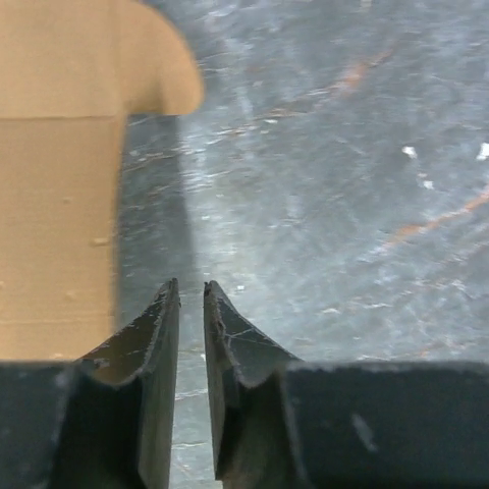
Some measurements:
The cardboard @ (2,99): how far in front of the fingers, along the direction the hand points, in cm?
Close to 11.7 centimetres.
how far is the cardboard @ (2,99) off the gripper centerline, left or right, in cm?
Roughly 10.3 centimetres to the left for the cardboard @ (2,99).
